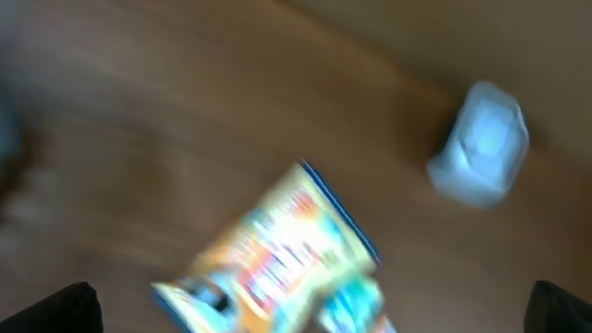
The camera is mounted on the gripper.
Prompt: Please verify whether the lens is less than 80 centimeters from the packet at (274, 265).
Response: Yes.

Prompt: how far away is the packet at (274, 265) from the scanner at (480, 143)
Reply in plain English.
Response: I'd say 30.8 centimeters.

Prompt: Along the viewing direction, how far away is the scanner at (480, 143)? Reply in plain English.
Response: The scanner at (480, 143) sits about 54.6 centimeters away.

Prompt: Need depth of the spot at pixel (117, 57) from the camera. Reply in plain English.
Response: Its depth is about 50.1 centimeters.

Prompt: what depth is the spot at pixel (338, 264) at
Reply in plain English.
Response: The camera is 48.5 centimeters from the spot at pixel (338, 264).

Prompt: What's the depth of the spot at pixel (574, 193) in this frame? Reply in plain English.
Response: I'd say 68.0 centimeters.

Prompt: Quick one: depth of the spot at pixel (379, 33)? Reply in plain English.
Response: Roughly 59.5 centimeters.

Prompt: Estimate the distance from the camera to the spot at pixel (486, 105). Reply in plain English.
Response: Somewhere near 54.9 centimeters.

